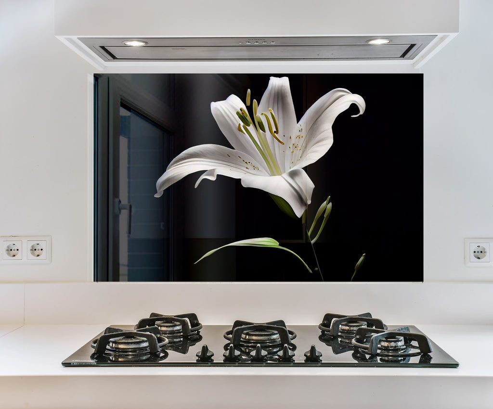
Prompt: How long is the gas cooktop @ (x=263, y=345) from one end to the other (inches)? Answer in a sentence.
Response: Tip to tip, the gas cooktop @ (x=263, y=345) measures about 35.3 inches.

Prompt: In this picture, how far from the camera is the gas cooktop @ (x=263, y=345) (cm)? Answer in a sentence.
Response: In this image, the depth of the gas cooktop @ (x=263, y=345) is roughly 145.3 centimetres.

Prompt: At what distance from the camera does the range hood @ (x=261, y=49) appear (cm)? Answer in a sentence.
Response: Looking through the camera, the range hood @ (x=261, y=49) is about 155.9 centimetres away.

